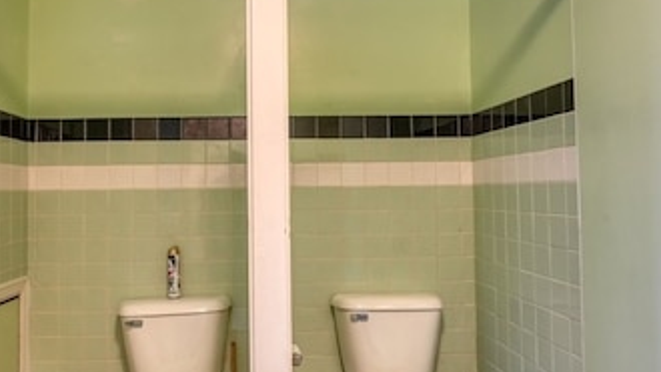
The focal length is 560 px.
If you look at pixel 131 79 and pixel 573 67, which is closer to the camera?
pixel 573 67

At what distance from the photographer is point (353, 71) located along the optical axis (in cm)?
247

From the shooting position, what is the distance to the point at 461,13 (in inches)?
100

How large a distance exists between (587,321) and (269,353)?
2.58ft

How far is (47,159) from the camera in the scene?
2280mm

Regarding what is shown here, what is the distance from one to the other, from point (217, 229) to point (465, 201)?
108 cm

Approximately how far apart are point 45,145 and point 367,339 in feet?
5.17

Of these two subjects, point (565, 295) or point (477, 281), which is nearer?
point (565, 295)

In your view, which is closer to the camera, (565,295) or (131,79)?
(565,295)

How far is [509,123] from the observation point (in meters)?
2.13

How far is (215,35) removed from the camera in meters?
2.40

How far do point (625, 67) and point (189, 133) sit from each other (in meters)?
1.65

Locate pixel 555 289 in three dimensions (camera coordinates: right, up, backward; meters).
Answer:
(0.68, -0.32, -1.84)

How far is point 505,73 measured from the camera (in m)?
2.16

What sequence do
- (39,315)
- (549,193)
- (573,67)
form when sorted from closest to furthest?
(573,67)
(549,193)
(39,315)

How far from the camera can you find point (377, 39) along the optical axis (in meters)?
2.49

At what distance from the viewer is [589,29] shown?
142cm

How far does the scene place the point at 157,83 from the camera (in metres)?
2.36

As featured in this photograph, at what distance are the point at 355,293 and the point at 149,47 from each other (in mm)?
1390

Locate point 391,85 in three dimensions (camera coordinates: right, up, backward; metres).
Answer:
(0.26, 0.45, -2.50)

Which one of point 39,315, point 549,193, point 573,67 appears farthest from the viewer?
point 39,315

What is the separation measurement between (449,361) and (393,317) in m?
0.40

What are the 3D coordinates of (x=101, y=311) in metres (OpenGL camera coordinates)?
(-0.98, -0.53, -2.30)
